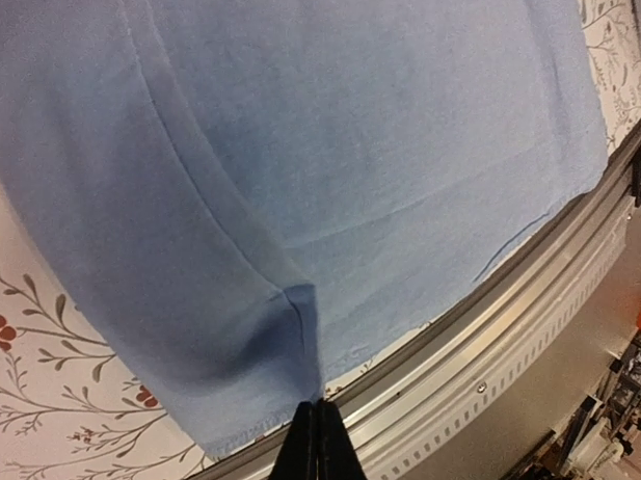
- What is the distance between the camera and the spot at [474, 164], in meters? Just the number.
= 0.165
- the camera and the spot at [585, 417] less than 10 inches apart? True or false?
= false
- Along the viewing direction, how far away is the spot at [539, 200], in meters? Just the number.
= 0.198
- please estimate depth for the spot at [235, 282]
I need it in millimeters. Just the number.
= 132
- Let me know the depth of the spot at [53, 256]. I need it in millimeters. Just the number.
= 103
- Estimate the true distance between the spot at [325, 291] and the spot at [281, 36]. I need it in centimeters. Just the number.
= 10.5
